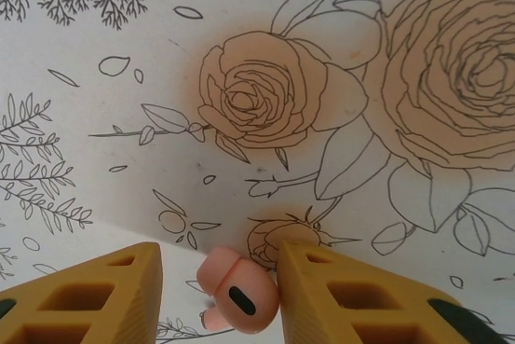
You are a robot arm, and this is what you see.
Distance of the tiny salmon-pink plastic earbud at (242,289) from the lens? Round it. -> About 4 in.
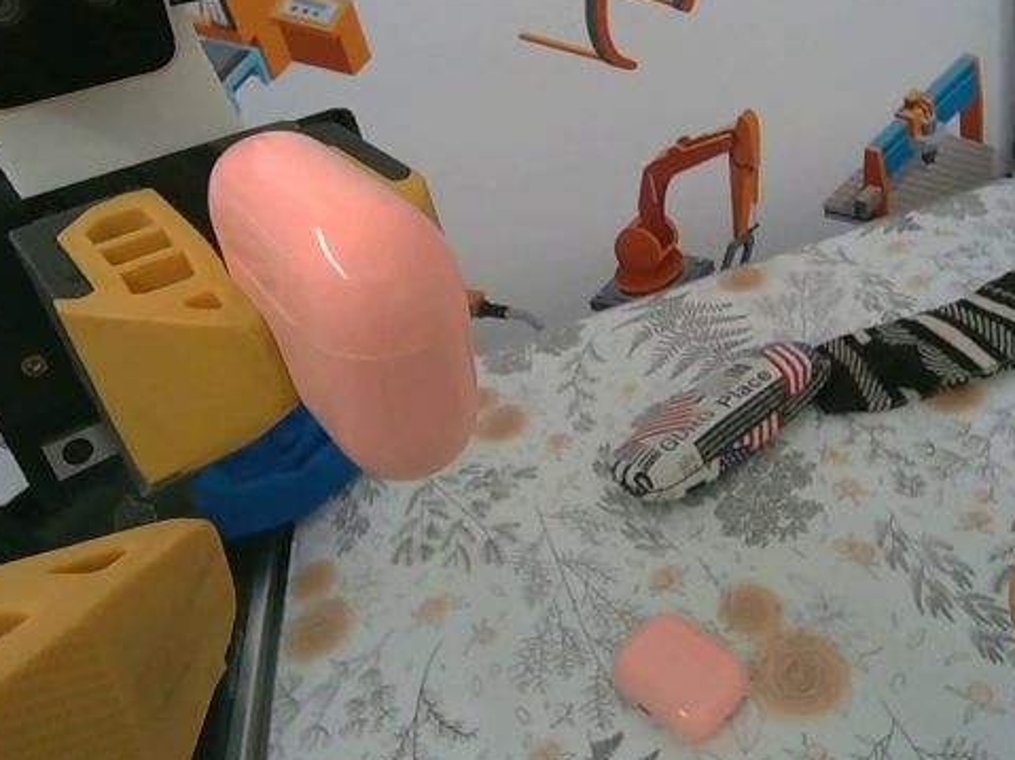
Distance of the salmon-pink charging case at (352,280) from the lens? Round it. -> About 4 in.
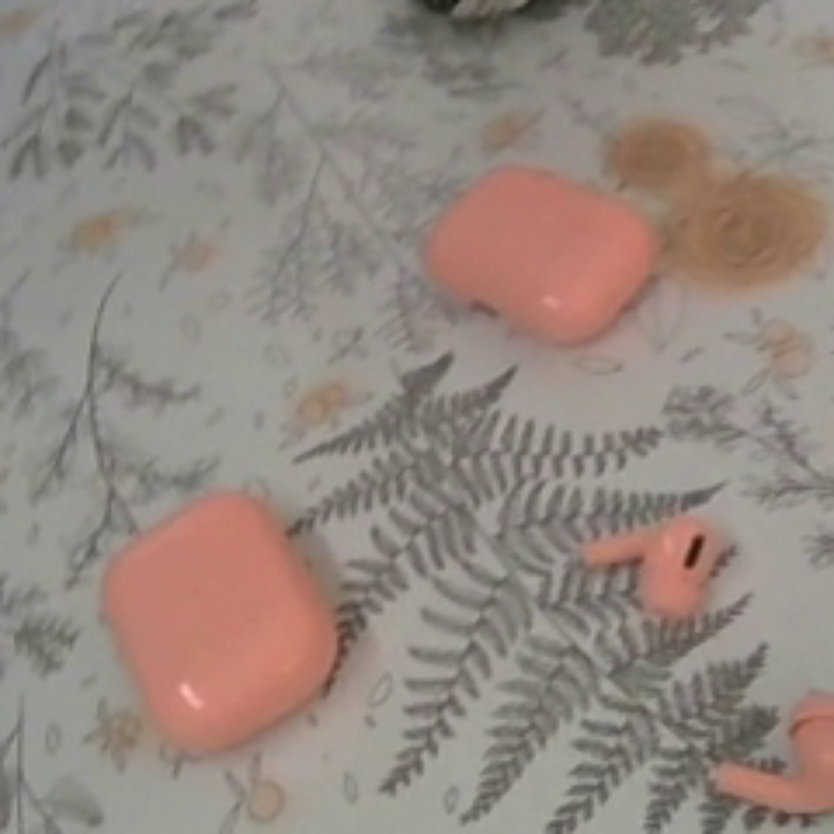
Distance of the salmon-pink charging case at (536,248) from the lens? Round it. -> About 14 in.
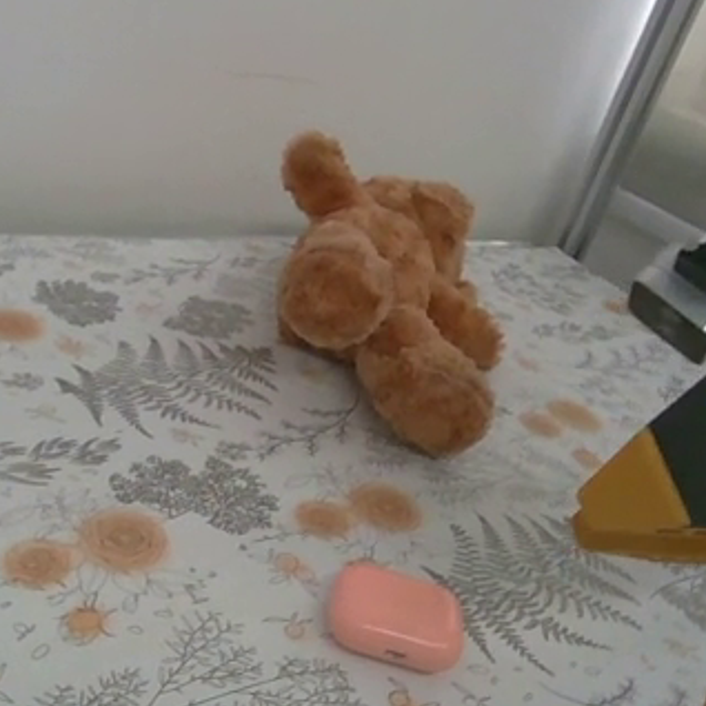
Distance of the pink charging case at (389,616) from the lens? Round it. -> About 15 in.
